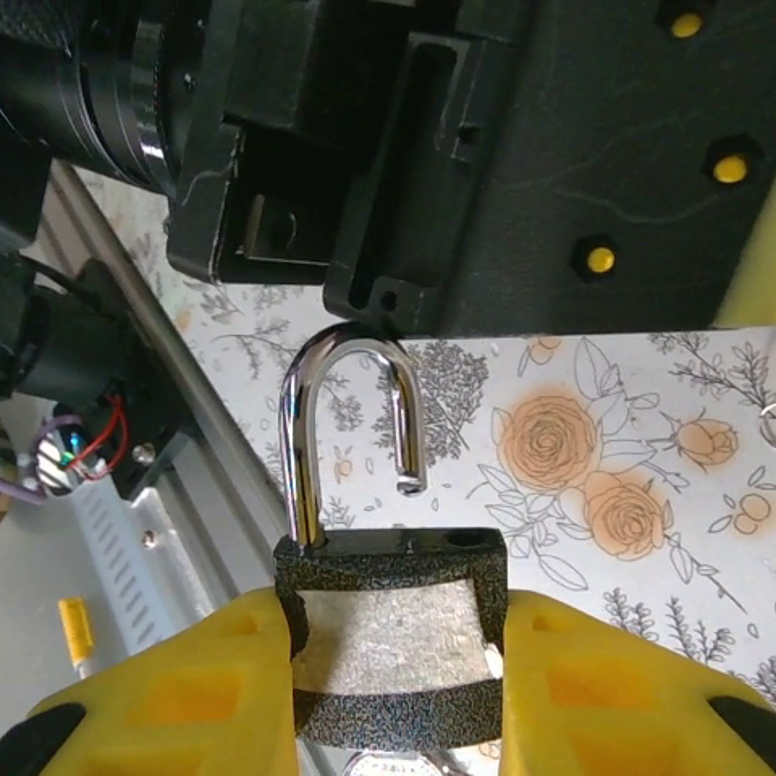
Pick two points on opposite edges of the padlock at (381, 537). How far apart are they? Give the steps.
Physical size ≈ 3.0 cm
Opposite edges: (286, 537), (501, 537)
Size in the image = 501 - 286 = 215 px
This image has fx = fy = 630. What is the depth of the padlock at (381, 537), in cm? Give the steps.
Depth = focal length * physical size / size in the image = 630 * 3.0 / 215 = 8.8 cm
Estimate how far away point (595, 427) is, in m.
0.241
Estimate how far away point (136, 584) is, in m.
0.371
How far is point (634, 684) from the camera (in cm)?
7.0
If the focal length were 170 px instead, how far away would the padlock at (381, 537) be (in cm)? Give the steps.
Depth = focal length * physical size / size in the image = 170 * 3.0 / 215 = 2.4 cm
